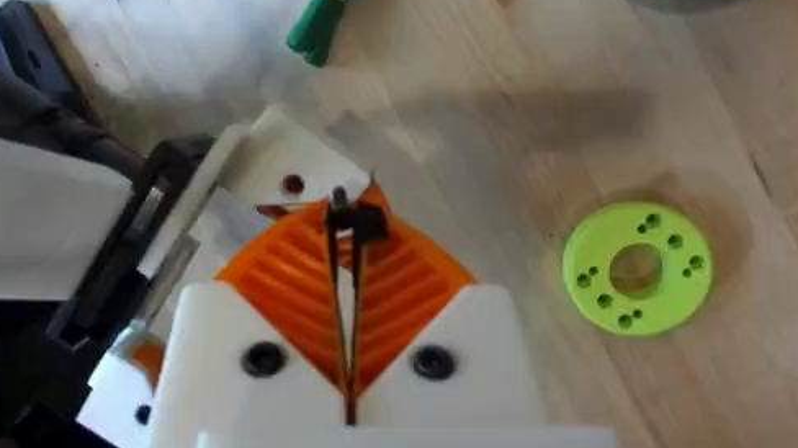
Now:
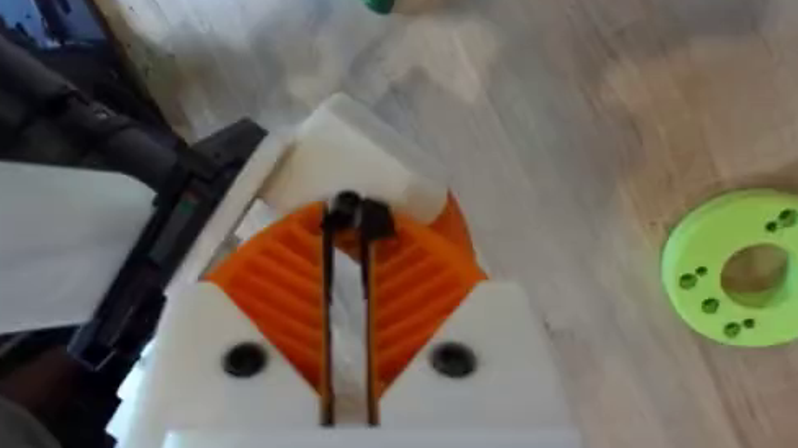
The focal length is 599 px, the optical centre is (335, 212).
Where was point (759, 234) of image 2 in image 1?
[634, 236]
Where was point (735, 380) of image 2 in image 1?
[633, 370]
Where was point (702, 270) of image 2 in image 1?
[594, 270]
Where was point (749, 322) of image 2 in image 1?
[638, 313]
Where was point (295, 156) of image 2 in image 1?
[249, 148]
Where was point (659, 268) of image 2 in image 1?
[560, 271]
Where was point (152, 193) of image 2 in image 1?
[129, 182]
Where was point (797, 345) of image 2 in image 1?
[678, 334]
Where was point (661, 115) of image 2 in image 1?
[548, 143]
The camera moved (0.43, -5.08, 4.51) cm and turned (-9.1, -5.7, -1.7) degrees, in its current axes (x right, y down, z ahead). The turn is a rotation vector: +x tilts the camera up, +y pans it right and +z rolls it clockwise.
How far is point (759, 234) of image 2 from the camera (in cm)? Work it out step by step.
Same point in image 1: (634, 236)
Lens distortion: small
Without the rotation = (634, 236) rotated by (9.1, 5.7, 1.7) degrees = (715, 149)
Shift in y = 149 - 234 = -85 px
Pixels from centre = 149 - 212 = -63 px
Depth = (focal length * move down - pixels from centre * move ahead) / shift = (599 * (-5.08) - (-63) * 4.51) / (-85) = (-3042.92 - (-284.13)) / (-85) = -2758.79 / (-85) = 32.5 cm
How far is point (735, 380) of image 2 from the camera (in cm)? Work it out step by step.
Same point in image 1: (633, 370)
Lens distortion: small
Without the rotation = (633, 370) rotated by (9.1, 5.7, 1.7) degrees = (697, 287)
Shift in y = 287 - 380 = -93 px
Pixels from centre = 287 - 212 = 75 px
Depth = (focal length * move down - pixels from centre * move ahead) / shift = (599 * (-5.08) - 75 * 4.51) / (-93) = (-3042.92 - 338.25) / (-93) = -3381.17 / (-93) = 36.4 cm
